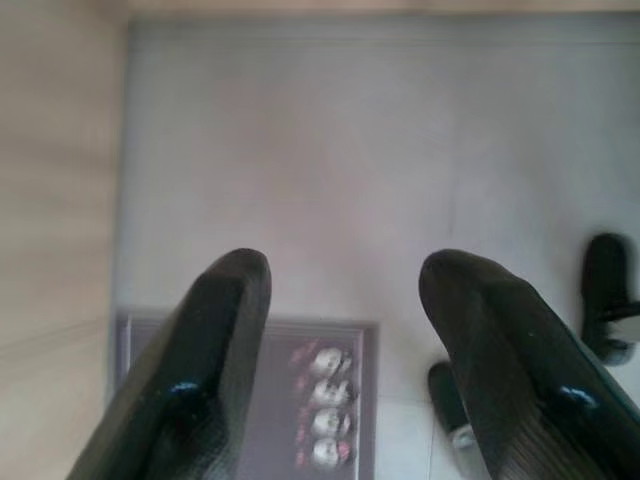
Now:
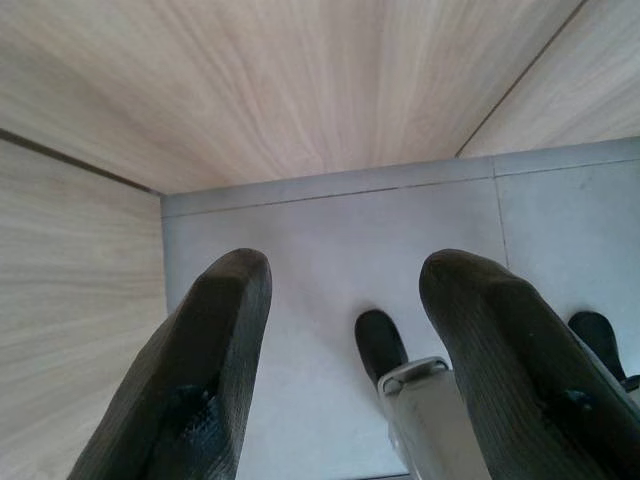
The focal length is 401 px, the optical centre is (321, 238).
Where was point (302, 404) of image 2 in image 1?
[225, 238]
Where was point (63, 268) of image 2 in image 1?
out of view
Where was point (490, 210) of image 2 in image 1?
[441, 74]
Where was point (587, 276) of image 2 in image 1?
[525, 153]
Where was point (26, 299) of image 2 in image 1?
out of view
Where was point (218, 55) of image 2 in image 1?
out of view
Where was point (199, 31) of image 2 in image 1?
out of view
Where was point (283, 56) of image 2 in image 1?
out of view
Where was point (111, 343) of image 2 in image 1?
[34, 113]
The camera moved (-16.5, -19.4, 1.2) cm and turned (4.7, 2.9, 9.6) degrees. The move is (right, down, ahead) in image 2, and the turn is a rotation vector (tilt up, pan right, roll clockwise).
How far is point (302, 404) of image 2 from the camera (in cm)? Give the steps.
Match in image 1: (225, 238)
Lens distortion: small
Without the rotation = (225, 238) rotated by (-4.7, -2.9, -9.6) degrees = (207, 289)
Disparity in y = 289 - 404 = -115 px
Pixels from centre = 289 - 238 = 51 px
Depth = (focal length * move down - pixels from centre * move ahead) / disparity = (401 * (-19.4) - 51 * 1.2) / (-115) = (-7779.4 - 61.2) / (-115) = -7840.6 / (-115) = 68.2 cm
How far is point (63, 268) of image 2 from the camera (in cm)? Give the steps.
Match in image 1: out of view, so can't triangulate
Depth by eye: about 44.6 cm
